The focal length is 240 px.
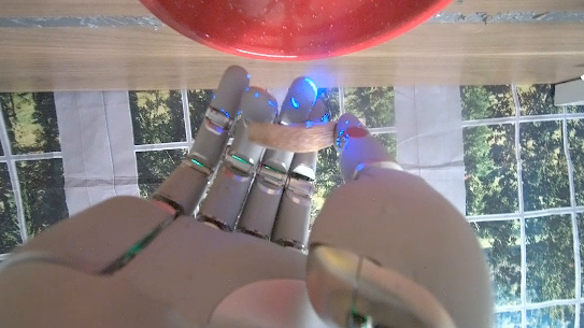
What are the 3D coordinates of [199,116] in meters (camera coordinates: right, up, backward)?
(-0.196, 0.091, -0.510)

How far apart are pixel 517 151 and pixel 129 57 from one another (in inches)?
30.36

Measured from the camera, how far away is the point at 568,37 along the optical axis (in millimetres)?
321

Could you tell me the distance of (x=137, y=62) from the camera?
0.350 m

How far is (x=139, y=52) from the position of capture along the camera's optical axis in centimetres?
31.4

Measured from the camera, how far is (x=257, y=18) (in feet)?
0.592

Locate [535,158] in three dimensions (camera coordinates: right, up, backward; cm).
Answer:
(55.1, 1.0, -55.8)

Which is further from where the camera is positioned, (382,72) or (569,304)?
(569,304)

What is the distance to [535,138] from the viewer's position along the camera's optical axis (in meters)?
0.559

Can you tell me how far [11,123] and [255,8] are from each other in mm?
649

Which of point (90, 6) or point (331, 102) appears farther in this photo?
point (331, 102)

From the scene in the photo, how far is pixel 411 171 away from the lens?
1.761ft

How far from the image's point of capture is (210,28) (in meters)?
0.162

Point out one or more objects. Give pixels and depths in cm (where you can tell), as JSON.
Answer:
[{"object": "handle", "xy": [288, 136]}, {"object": "dish", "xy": [294, 12], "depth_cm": 18.5}]

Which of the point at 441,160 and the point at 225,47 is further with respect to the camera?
the point at 441,160

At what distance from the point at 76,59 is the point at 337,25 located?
36.1cm

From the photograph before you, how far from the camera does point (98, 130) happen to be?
1.638 ft

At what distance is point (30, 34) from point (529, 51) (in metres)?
0.637
